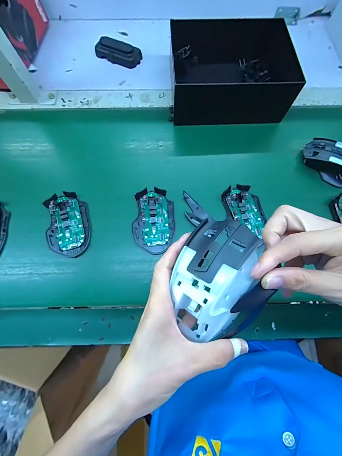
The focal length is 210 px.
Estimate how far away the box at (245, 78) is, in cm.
42.4
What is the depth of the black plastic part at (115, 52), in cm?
47.6
